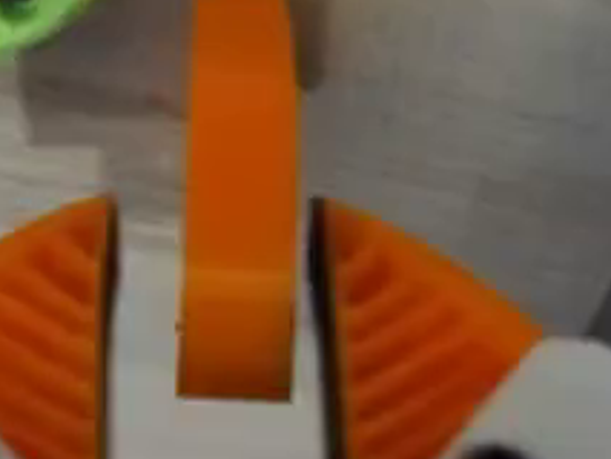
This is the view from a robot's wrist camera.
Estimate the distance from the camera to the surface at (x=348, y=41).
It's about 235 millimetres away.
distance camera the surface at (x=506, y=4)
It's 232 millimetres away.
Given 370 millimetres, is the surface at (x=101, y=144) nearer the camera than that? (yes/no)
yes
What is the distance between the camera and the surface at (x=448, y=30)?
Estimated at 235 millimetres.
